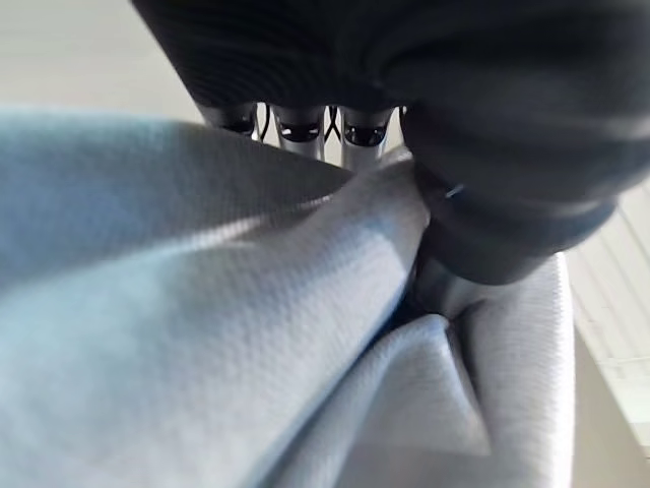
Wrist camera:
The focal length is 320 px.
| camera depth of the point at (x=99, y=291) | 6.2 centimetres |
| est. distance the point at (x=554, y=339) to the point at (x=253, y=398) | 7.5 centimetres |
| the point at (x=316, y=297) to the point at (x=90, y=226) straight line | 5.2 centimetres |
